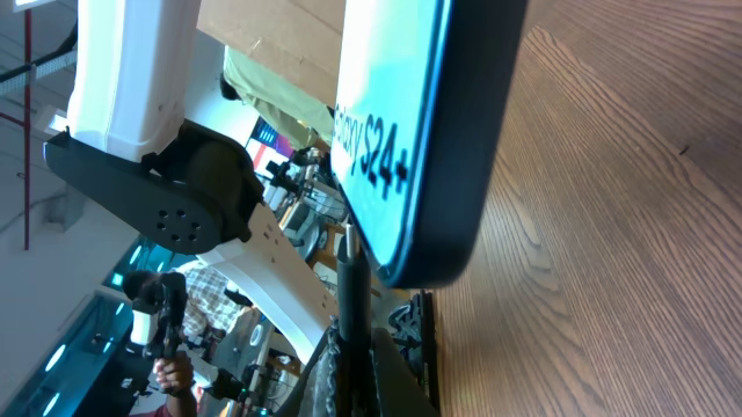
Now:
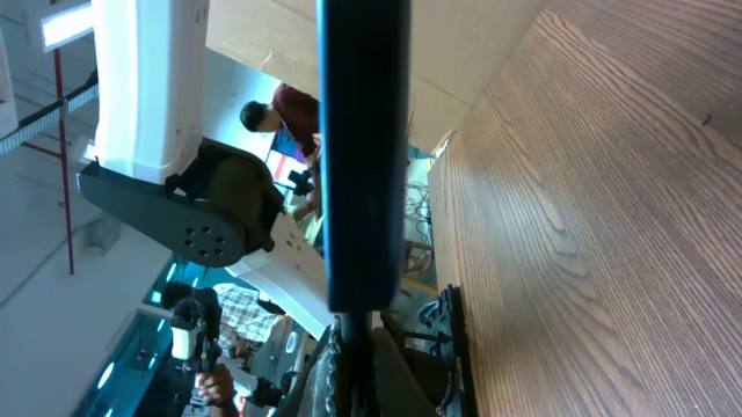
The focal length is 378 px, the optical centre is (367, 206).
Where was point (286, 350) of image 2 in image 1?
[251, 343]
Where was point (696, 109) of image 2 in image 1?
[674, 138]
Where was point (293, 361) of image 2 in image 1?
[257, 355]
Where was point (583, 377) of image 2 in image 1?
[548, 391]
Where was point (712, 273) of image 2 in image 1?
[678, 299]
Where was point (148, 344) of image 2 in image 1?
[105, 328]
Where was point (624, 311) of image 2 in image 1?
[592, 329]
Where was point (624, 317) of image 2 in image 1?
[592, 336]
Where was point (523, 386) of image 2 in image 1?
[488, 396]
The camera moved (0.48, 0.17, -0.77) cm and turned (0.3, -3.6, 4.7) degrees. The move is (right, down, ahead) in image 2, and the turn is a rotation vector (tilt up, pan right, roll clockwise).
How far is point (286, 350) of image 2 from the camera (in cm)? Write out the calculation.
Match in image 1: (251, 343)
Lens distortion: small
Corrected for the turn = (251, 343) rotated by (-0.3, 3.6, -4.7) degrees = (288, 351)
Shift in x = 288 - 286 = 2 px, too small to triangulate
Depth by eye ≈ 173.4 cm
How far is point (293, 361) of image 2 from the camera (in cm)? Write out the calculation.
Match in image 1: (257, 355)
Lens distortion: small
Corrected for the turn = (257, 355) rotated by (-0.3, 3.6, -4.7) degrees = (295, 362)
Shift in x = 295 - 293 = 2 px, too small to triangulate
Depth by eye ≈ 157.1 cm
